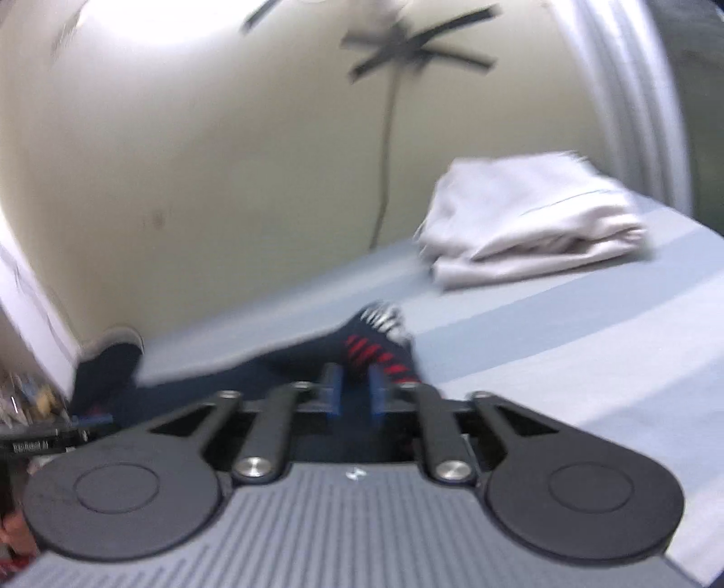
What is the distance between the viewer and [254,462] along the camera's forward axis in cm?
6.1

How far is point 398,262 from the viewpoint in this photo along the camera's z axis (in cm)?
35.6

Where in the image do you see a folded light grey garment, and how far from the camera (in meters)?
[530, 217], 0.231 meters

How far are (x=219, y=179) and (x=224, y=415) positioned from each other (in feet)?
1.634

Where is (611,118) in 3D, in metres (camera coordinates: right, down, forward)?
(0.356, -0.252, 0.337)

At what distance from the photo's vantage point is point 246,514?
0.047 meters

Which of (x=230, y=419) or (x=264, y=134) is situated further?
(x=264, y=134)

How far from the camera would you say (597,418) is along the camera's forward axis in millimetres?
116

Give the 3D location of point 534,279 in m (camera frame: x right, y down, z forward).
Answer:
(0.122, -0.012, 0.218)

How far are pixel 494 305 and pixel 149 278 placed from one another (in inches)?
24.92

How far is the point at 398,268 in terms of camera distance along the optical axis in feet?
1.124

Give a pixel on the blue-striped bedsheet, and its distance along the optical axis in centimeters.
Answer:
(588, 335), 15.5 centimeters

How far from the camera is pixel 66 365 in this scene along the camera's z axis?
671 mm

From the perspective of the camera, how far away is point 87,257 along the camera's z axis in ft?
1.929

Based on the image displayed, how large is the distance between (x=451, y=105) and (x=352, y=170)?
0.170 m

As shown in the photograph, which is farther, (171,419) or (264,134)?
(264,134)

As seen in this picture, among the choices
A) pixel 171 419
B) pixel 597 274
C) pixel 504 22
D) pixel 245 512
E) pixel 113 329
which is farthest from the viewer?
pixel 113 329

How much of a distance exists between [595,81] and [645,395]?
0.446 m

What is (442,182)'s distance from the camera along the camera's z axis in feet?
1.138
